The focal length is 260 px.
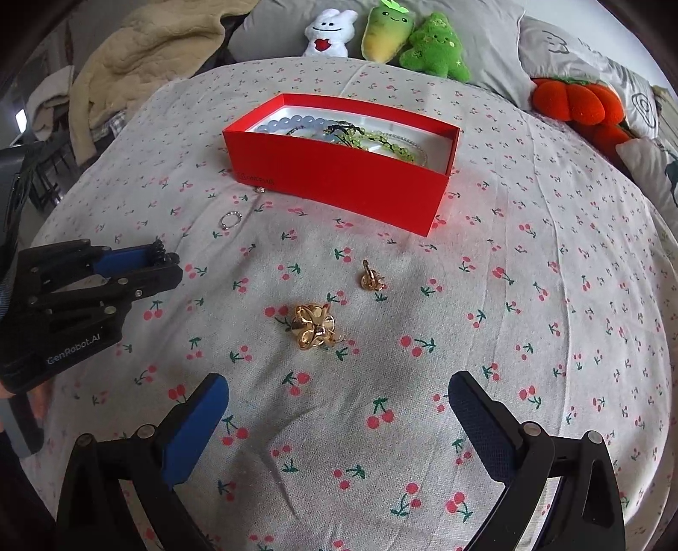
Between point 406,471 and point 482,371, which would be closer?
point 406,471

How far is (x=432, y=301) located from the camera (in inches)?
5.85

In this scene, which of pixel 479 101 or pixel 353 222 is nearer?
pixel 353 222

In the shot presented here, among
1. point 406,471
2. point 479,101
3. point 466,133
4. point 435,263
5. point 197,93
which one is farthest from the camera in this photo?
point 197,93

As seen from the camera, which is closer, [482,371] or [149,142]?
[482,371]

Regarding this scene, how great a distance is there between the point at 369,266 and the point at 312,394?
0.275ft

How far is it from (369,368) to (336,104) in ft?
0.752

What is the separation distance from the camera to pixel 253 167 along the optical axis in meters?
0.200

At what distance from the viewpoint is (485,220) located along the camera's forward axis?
0.654 ft

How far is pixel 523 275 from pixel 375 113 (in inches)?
7.30

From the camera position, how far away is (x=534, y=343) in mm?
131

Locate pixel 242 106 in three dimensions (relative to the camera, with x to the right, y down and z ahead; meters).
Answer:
(-0.148, -0.266, 0.328)

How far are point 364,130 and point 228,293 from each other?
163 mm

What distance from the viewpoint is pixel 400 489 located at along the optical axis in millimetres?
87

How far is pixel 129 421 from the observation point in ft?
0.312

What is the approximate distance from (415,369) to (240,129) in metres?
0.228

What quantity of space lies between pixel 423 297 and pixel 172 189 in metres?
0.244

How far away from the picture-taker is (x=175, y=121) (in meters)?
0.347

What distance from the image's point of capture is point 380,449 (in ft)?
0.331

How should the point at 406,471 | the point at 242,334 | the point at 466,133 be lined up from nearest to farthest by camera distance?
the point at 406,471, the point at 242,334, the point at 466,133

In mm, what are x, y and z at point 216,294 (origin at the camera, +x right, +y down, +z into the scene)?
(-77, 11, 153)

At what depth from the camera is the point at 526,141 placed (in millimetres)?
281

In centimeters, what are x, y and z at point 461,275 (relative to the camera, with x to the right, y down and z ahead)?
(8.1, -0.1, 16.1)
